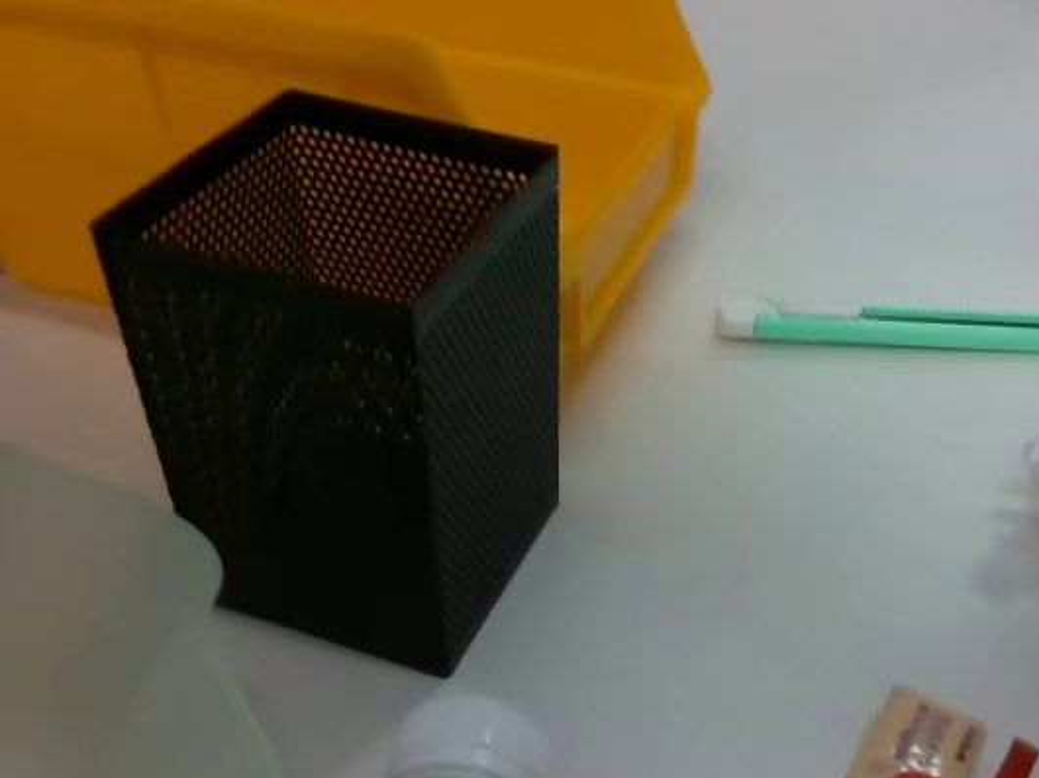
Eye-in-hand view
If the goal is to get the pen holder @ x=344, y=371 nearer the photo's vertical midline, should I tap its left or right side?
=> left
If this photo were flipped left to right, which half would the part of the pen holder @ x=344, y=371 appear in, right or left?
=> right
